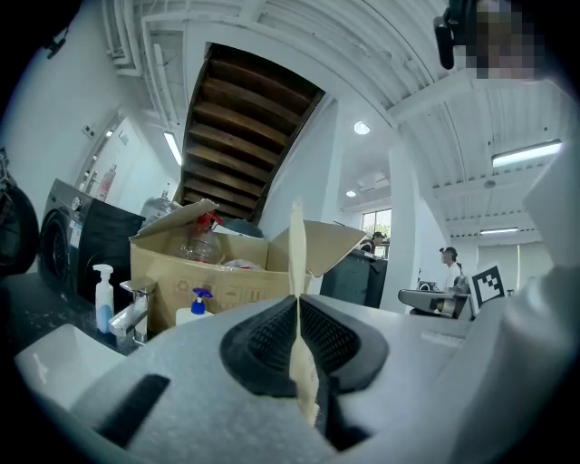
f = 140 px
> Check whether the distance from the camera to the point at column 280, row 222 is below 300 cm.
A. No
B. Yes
B. Yes
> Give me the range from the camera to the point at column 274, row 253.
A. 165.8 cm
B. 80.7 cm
B. 80.7 cm
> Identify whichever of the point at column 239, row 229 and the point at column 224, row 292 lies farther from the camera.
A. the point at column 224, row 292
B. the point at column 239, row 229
B. the point at column 239, row 229
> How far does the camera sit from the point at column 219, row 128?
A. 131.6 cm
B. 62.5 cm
A. 131.6 cm
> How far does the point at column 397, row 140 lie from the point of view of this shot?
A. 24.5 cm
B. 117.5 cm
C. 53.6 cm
B. 117.5 cm
